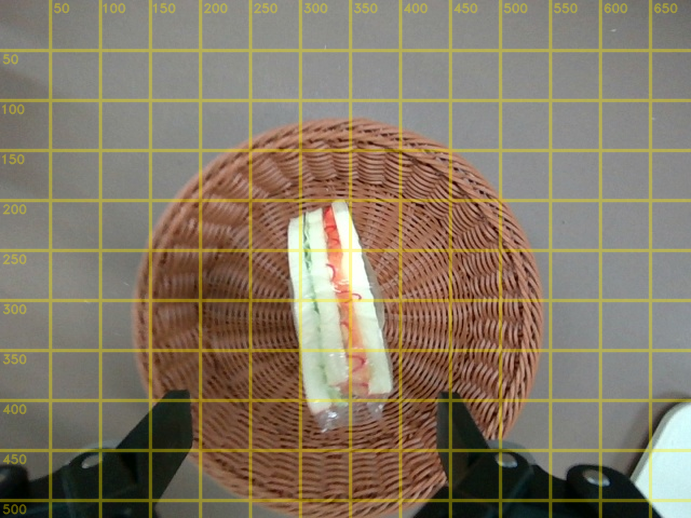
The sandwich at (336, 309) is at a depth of 0.25 meters.
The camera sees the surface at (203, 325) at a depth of 0.34 meters.
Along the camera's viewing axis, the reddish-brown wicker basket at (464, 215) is 0.31 meters out.
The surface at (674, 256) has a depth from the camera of 0.36 meters.
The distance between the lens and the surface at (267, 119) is 0.34 meters.
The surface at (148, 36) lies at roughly 0.33 meters from the camera.
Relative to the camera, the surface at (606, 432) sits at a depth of 0.37 meters.
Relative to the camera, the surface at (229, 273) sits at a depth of 0.34 meters.
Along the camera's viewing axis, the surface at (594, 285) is 0.36 meters out.
